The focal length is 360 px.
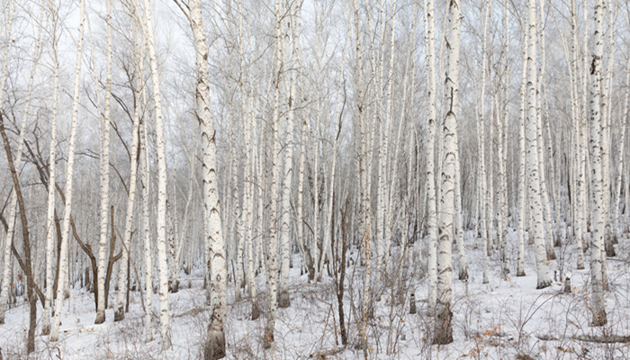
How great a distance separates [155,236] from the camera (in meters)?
21.5

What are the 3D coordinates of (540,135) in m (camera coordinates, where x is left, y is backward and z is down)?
(-5.79, -9.22, -1.14)

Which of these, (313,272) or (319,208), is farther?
(319,208)

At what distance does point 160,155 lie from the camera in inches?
227

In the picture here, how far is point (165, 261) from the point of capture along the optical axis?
19.0ft

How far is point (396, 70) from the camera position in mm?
12055

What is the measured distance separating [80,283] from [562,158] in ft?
106

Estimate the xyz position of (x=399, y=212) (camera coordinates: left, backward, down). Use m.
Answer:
(-3.05, -13.01, 1.19)

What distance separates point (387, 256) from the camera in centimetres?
847

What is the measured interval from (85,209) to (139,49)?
717 inches

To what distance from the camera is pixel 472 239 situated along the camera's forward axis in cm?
1902

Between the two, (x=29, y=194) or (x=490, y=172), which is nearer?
(x=490, y=172)

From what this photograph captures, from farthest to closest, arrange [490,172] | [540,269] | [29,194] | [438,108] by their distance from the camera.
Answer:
1. [29,194]
2. [438,108]
3. [490,172]
4. [540,269]

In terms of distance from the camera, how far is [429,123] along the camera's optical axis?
543cm

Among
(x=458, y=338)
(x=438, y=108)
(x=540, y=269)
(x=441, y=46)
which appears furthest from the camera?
(x=438, y=108)

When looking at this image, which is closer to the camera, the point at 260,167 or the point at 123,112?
the point at 260,167

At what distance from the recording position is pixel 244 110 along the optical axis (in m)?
7.70

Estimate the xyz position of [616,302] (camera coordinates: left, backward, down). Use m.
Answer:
(-4.22, -5.02, 1.72)

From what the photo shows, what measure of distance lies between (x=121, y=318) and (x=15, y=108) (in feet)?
20.7

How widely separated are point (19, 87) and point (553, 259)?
16451 mm

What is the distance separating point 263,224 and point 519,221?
21.5 ft

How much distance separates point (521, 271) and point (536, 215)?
9.40ft

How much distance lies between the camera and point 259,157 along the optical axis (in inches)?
416
